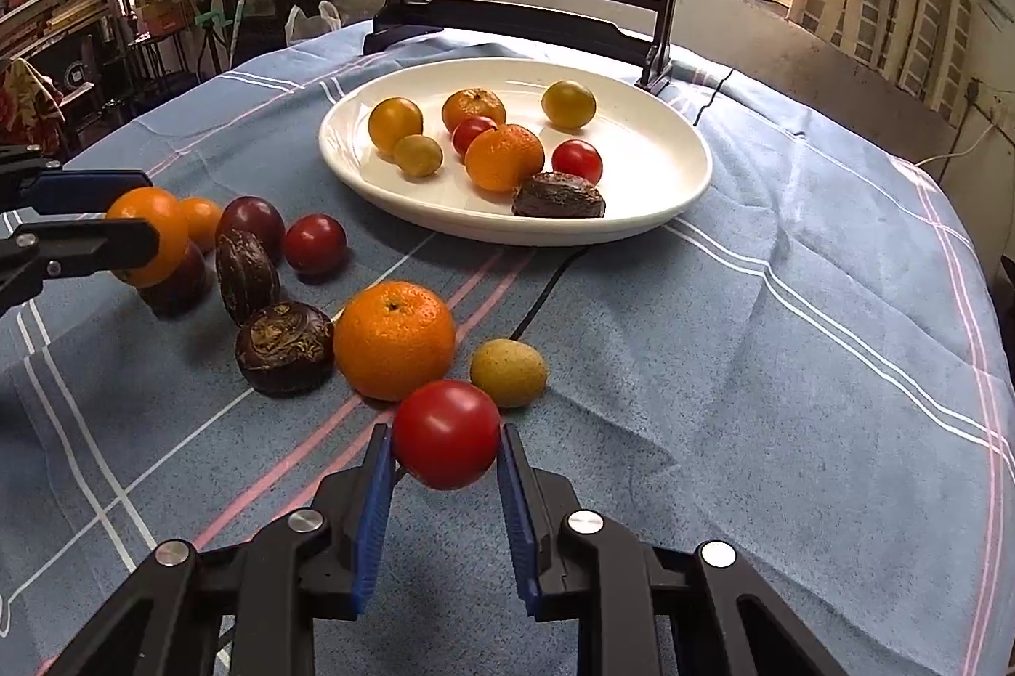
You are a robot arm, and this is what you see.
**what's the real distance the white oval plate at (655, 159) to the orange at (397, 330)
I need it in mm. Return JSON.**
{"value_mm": 230}

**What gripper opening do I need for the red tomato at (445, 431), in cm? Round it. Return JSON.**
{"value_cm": 3}

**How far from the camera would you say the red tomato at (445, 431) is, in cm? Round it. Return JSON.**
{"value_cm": 11}

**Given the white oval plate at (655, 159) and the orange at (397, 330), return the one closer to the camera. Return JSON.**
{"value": "orange"}

